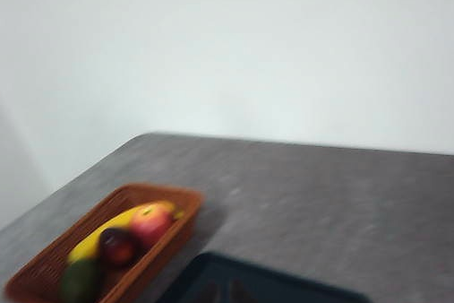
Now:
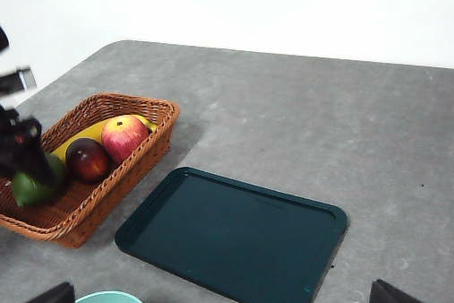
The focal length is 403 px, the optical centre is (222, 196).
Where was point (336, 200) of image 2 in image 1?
[359, 287]
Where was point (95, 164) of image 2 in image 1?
[124, 251]
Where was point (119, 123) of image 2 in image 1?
[146, 211]
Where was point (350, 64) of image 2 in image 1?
[364, 152]
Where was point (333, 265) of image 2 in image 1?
out of view
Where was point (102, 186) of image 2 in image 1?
[131, 272]
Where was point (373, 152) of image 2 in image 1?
[393, 238]
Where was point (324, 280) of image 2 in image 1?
out of view
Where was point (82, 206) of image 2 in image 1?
[112, 292]
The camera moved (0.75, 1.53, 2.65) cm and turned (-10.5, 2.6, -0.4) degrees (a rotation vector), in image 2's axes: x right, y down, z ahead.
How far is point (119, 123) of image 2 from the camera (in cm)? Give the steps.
Same point in image 1: (146, 211)
Lens distortion: small
Without the rotation = (146, 211) rotated by (10.5, -2.6, 0.4) degrees = (126, 136)
Parallax in y = 136 − 123 = 13 px
Pixels from centre = 136 − 196 = -60 px
Depth = (focal length × move down − pixels from centre × move ahead) ÷ parallax = (403 × 1.53 − (-60) × 2.65) ÷ 13 = (616.59 − (-159)) ÷ 13 = 775.59 ÷ 13 = 59.7 cm
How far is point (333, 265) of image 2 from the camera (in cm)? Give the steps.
Same point in image 1: out of view, so can't triangulate
Depth by eye ≈ 44.6 cm
